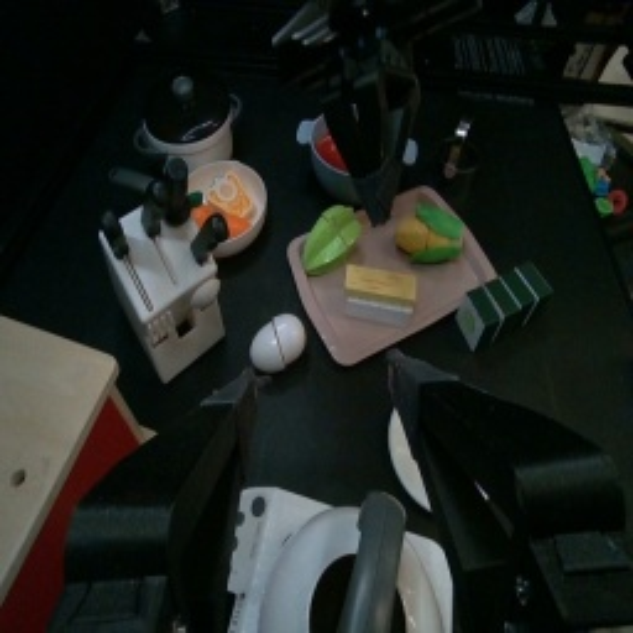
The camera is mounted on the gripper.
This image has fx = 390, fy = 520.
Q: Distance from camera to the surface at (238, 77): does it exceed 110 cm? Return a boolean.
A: False
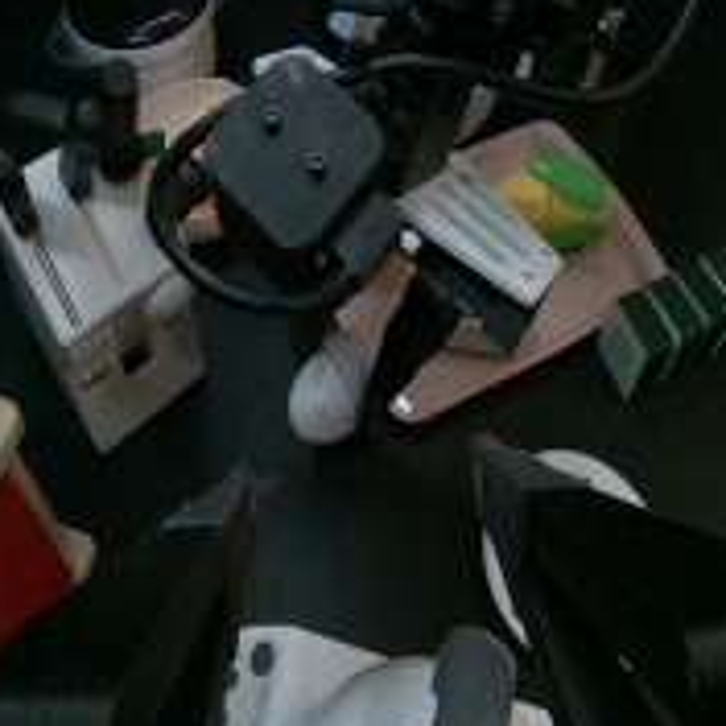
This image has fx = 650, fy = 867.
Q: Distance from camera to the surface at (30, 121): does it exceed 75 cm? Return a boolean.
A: False
